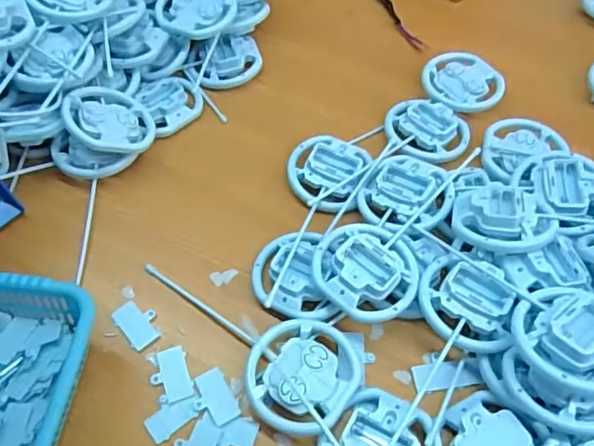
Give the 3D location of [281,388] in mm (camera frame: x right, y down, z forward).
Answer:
(-14, 150, 491)

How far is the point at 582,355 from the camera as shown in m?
0.434

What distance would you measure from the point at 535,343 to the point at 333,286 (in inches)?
7.19

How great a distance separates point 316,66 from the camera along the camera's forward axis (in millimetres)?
776

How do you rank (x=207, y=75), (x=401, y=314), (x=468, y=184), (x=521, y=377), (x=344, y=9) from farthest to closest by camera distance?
(x=344, y=9) → (x=207, y=75) → (x=468, y=184) → (x=401, y=314) → (x=521, y=377)

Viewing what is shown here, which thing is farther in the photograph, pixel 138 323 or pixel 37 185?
pixel 37 185

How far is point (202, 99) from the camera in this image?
2.389ft

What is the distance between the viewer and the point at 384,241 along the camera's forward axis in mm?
558

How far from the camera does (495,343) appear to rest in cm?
49.6

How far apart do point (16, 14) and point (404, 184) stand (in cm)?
48.0

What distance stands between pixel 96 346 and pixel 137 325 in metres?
0.043

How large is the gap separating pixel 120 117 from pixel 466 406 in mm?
494

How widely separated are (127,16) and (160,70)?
0.082 m

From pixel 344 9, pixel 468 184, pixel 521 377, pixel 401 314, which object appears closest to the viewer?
pixel 521 377

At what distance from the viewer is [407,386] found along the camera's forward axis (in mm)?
515

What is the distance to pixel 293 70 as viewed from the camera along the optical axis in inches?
30.34

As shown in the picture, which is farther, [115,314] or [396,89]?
[396,89]

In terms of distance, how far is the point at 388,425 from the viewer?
0.466 m

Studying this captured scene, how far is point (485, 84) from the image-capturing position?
2.368 feet

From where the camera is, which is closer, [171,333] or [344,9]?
[171,333]

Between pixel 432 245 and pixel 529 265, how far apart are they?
3.76 inches

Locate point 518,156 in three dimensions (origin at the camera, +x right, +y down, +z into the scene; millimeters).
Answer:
(263, -79, 643)

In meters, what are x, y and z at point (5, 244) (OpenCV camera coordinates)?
(-0.329, 0.024, 0.611)
